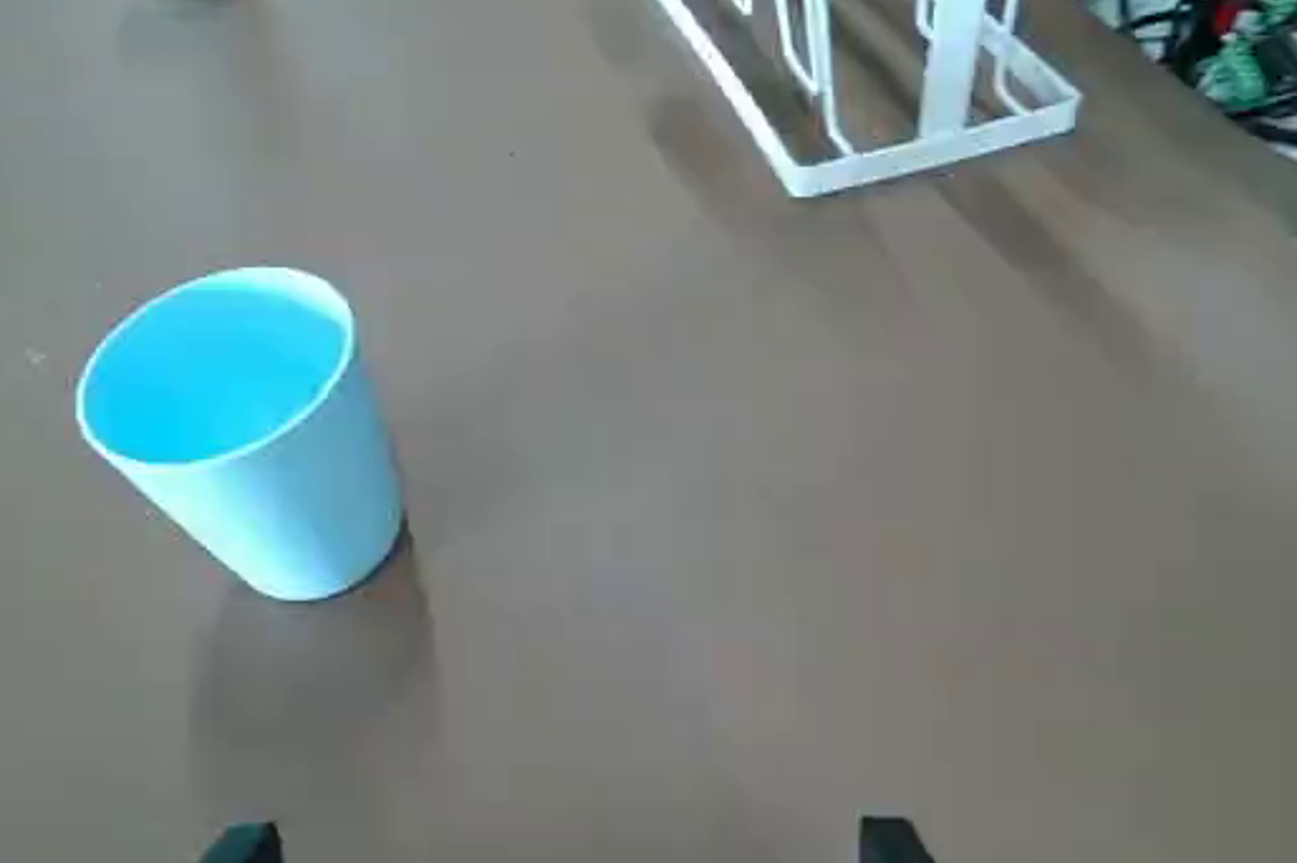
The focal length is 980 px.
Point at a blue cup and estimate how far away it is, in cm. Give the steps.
Pixel: (223, 397)
Edge pixels: (146, 305), (396, 536)
Size in pixels = sqrt((396 - 146)**2 + (536 - 305)**2) = 340 px
Actual size ~ 9.9 cm
Distance from the camera = focal length * actual size / size in pixels = 980 * 9.9 / 340 = 28.5 cm
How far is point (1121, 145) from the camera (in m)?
0.41
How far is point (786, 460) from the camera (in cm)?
32.6
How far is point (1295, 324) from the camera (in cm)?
34.0
